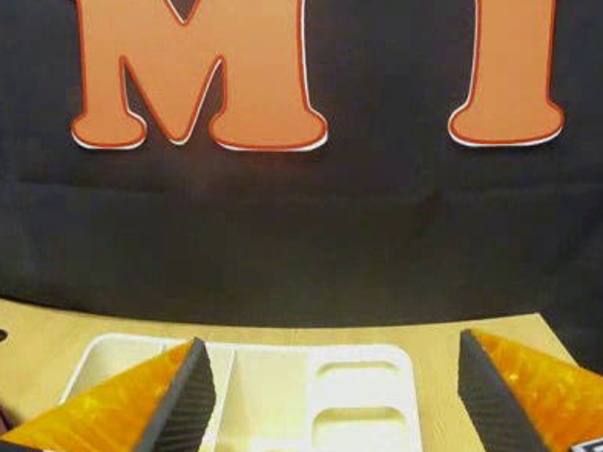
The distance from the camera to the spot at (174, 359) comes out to 0.14 m.
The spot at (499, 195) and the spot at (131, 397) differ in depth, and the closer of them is the spot at (131, 397).
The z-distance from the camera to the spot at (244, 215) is 0.68 m.
